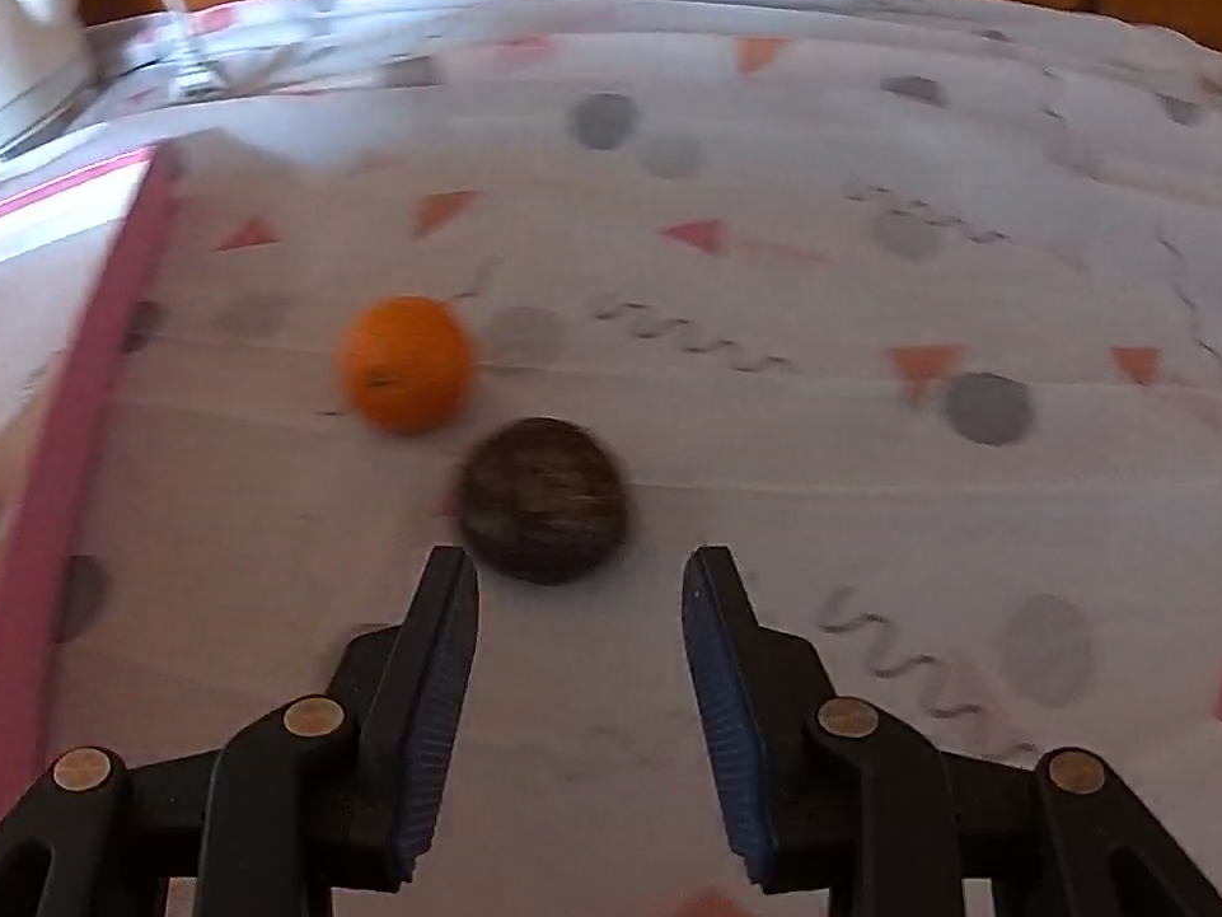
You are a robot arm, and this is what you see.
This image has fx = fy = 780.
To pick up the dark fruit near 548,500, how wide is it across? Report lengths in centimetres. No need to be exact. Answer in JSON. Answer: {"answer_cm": 4}
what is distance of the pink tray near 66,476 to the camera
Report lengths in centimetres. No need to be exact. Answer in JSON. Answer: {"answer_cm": 20}
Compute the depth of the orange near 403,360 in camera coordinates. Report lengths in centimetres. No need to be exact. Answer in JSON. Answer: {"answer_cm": 21}
